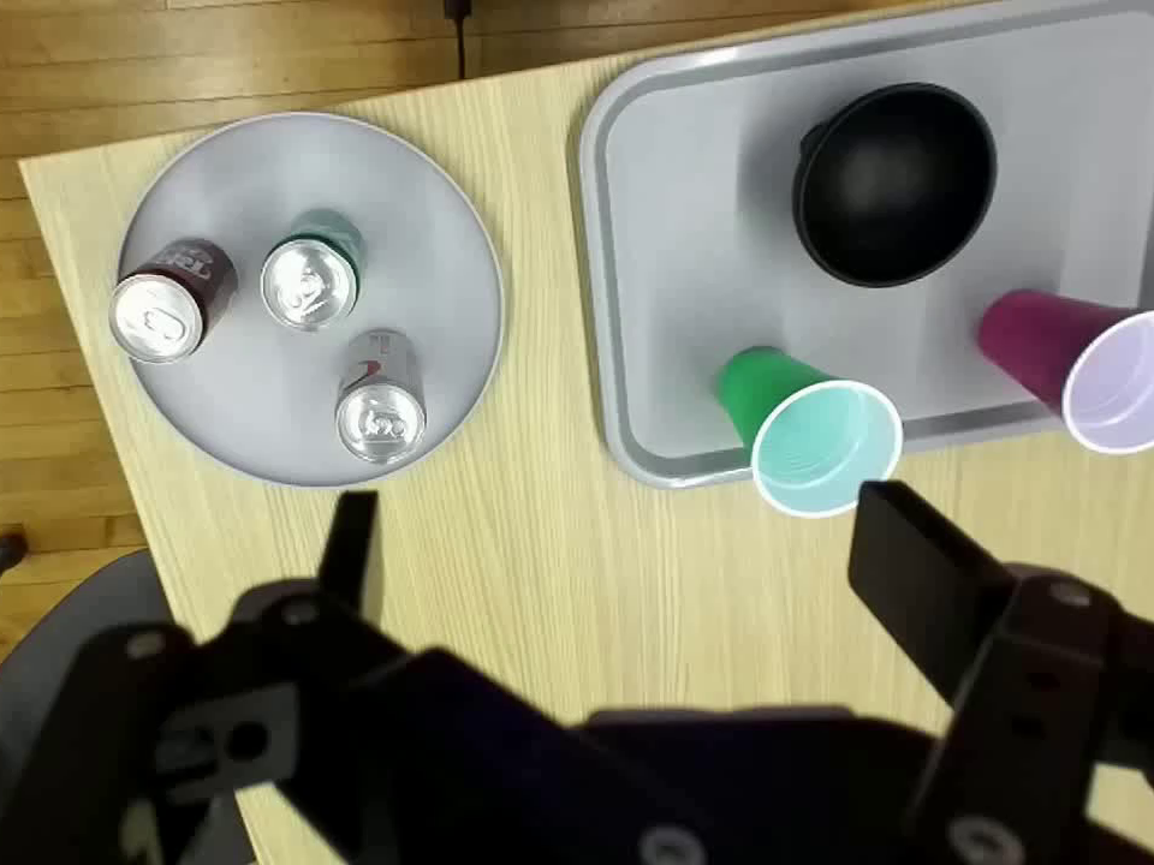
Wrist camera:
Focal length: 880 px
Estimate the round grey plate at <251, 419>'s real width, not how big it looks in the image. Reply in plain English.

10 in

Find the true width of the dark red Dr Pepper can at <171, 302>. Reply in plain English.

Best guess: 2 in.

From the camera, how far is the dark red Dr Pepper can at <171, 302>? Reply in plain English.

It's 20 in away.

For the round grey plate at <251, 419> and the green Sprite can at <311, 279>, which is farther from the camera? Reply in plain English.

Probably the round grey plate.

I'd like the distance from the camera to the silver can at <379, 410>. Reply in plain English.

Close to 21 in.

